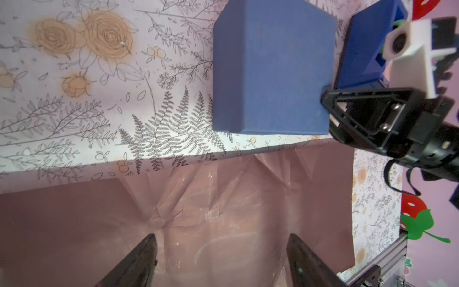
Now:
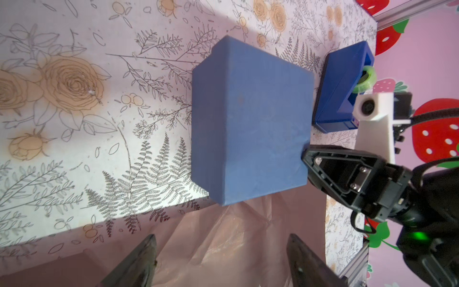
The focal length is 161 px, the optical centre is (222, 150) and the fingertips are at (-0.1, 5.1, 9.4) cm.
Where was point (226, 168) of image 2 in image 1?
[245, 95]
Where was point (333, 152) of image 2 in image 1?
[357, 91]
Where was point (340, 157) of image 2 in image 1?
[366, 95]
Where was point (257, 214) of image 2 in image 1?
[275, 177]
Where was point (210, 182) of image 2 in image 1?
[229, 119]
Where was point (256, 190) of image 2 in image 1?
[275, 124]
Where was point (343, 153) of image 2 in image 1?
[369, 90]
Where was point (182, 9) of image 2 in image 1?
out of view
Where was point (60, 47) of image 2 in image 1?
[98, 3]
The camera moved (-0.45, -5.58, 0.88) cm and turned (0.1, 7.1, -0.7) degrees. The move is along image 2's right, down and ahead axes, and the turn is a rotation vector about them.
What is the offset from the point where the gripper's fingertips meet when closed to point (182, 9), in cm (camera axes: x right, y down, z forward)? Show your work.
In image 1: out of view, so can't triangulate
Depth ≈ 17.9 cm
Right of the camera ≈ -4.5 cm
Down from the camera ≈ -14.7 cm
From the fingertips = (right, down, depth) − fingertips = (-4.5, -14.7, 17.9) − (-0.1, 5.1, 9.4) = (-4.4, -19.8, 8.5) cm
Would closing now pinch that exact spot? no
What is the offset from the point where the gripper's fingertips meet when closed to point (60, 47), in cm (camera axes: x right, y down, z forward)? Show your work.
In image 1: (98, 3)
Lens distortion: small
Corrected for the turn = (98, 3) rotated by (-0.1, -7.1, 0.7) degrees = (65, -15)
Disparity in y = -15 − 47 = -62 px
Pixels from centre = -15 − 150 = -165 px
Depth = (focal length × move down − pixels from centre × move ahead) / disparity = (161 × (-5.58) − (-165) × 0.88) / (-62) = (-898.38 − (-145.2)) / (-62) = -753.18 / (-62) = 12.1 cm
Right of the camera ≈ -12.2 cm
Down from the camera ≈ -7.3 cm
From the fingertips = (right, down, depth) − fingertips = (-12.2, -7.3, 12.1) − (-0.1, 5.1, 9.4) = (-12.1, -12.4, 2.7) cm
Would closing now pinch that exact spot? no
